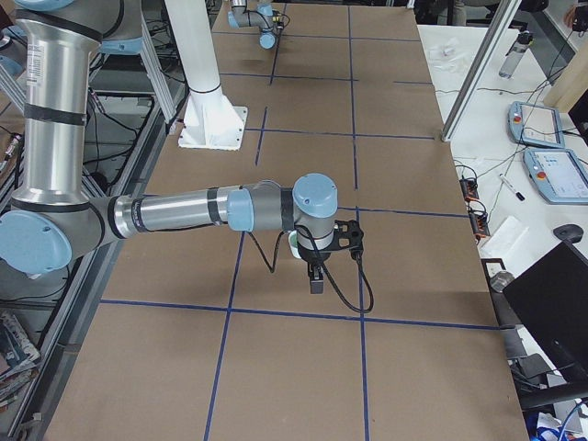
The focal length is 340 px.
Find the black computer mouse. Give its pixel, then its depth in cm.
(570, 231), 127.2 cm
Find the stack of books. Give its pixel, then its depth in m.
(19, 357), 1.518 m
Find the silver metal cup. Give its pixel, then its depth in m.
(499, 280), 1.083 m
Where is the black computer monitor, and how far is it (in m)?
(553, 294), 0.816 m
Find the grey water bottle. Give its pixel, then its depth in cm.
(512, 61), 180.0 cm
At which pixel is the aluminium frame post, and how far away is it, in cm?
(503, 16), 102.1 cm
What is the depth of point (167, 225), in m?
0.729
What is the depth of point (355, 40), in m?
1.905
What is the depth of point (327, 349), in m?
0.957
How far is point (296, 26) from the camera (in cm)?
199.2
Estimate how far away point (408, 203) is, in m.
1.257
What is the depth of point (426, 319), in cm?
100.5
